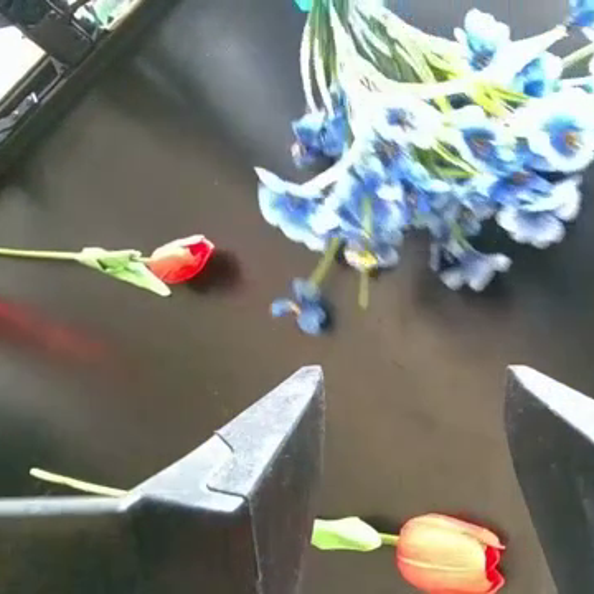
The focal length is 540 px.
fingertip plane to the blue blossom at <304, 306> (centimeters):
22
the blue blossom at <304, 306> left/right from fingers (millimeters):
56 left
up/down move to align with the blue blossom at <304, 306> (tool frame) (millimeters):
69 down
